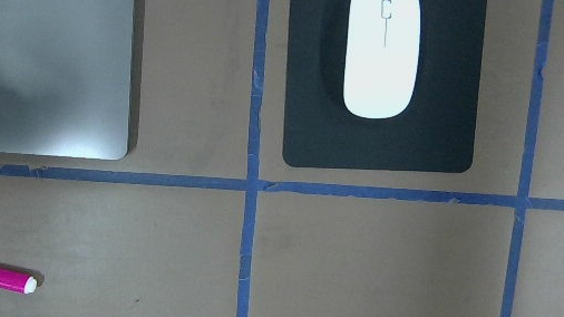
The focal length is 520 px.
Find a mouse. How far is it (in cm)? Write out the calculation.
Location: (385, 8)
Edges: (347, 45), (419, 51)
Span in the image = √((419 - 347)² + (51 - 45)²) = 72 px
Physical span ≈ 5.8 cm
Distance from the camera = focal length × physical span / span in the image = 520 × 5.8 / 72 = 41.9 cm
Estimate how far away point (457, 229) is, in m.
0.457
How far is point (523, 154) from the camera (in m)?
0.449
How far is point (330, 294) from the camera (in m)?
0.462
